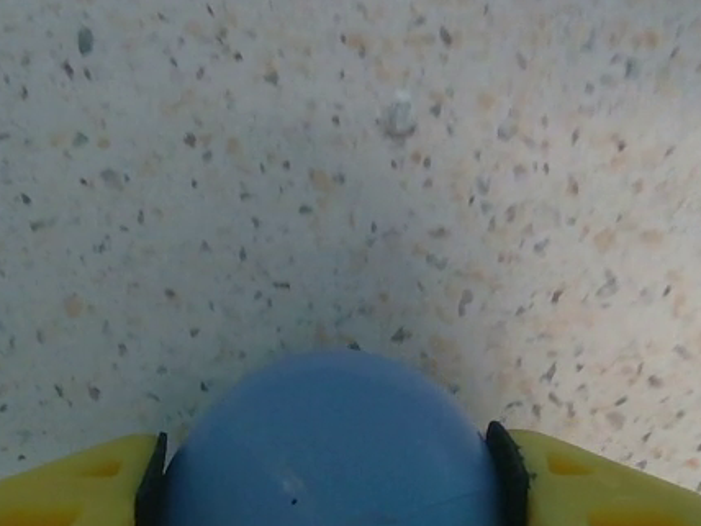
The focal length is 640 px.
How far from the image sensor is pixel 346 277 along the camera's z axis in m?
0.122

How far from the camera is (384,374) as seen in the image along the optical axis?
0.090 metres

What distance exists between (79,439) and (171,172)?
0.053 m

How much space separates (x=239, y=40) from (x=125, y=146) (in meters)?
0.031

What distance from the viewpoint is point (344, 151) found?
0.123 metres

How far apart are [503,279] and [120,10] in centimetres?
9.2

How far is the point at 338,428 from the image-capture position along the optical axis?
8.2cm

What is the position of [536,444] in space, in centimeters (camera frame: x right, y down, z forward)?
(2.4, 2.4, 8.5)

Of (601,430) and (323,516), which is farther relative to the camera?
(601,430)

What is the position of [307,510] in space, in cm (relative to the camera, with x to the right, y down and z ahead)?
(-0.5, 3.0, 7.8)

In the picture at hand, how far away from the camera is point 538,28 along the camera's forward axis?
12.5cm

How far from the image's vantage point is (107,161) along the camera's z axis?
121 mm

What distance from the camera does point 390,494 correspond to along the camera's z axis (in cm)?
7.8

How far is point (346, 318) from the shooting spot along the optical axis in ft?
0.398

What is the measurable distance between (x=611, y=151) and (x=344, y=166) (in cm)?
5.2

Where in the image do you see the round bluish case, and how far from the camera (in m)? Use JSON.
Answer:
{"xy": [316, 525], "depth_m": 0.077}

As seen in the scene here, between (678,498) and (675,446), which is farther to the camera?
(675,446)
